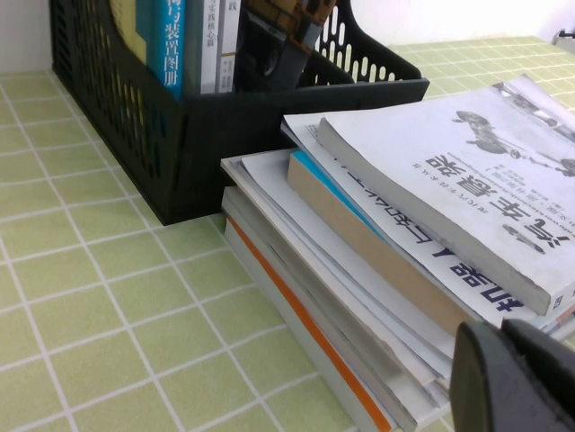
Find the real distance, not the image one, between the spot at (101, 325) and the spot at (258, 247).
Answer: around 11.8 cm
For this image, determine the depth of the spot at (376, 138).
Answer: around 39.3 cm
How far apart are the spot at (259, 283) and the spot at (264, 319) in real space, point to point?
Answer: around 3.2 cm
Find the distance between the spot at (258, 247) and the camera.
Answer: around 39.5 cm
